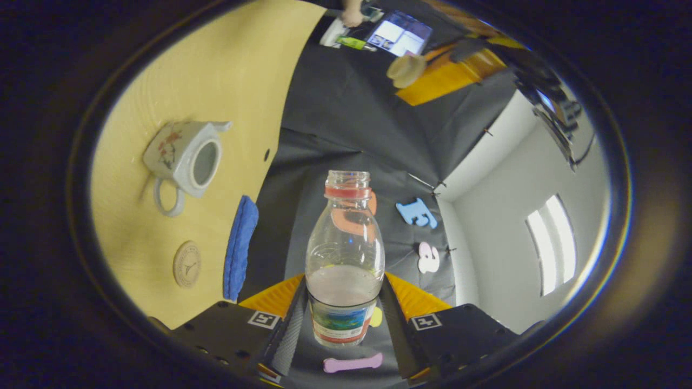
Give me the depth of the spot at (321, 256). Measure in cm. 10.9cm
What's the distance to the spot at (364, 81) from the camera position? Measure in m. 0.815m
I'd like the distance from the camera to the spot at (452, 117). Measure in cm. 86.0cm
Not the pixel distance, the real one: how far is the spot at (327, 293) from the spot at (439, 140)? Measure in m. 1.336m
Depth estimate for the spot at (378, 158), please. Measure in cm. 128.5cm
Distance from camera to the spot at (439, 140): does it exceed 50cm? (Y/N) Y
